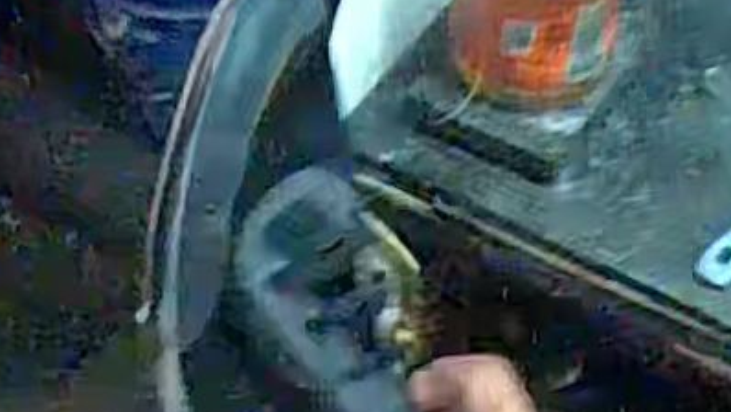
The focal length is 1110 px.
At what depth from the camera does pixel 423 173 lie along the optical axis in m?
0.561

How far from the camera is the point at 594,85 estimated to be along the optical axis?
548 millimetres

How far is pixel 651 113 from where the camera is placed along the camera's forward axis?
1.899ft

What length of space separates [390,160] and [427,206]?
3.0 centimetres

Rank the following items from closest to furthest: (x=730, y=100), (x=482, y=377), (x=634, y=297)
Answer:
(x=482, y=377)
(x=634, y=297)
(x=730, y=100)

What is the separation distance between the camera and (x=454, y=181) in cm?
55.5

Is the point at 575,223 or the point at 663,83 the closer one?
the point at 575,223

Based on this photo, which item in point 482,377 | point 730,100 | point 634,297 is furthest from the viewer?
point 730,100

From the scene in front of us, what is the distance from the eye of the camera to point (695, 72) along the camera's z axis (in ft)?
1.946

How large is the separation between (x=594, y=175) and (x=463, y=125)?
0.069 metres

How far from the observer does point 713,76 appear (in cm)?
58.9

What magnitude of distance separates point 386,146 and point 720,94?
0.588 feet

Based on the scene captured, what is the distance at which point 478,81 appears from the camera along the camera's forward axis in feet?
1.793

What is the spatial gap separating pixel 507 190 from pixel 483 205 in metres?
0.014

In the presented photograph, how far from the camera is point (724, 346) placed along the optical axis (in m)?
0.486

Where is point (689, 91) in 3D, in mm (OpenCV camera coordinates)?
(173, -61, 585)

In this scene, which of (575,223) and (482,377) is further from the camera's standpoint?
(575,223)

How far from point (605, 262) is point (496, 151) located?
0.077m

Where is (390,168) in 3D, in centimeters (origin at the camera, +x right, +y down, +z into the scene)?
(1.3, -1.9, 56.7)

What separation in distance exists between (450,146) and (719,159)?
0.136 m

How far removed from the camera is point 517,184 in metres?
0.541

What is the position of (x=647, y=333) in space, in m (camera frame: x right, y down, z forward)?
(0.132, 0.059, 0.508)
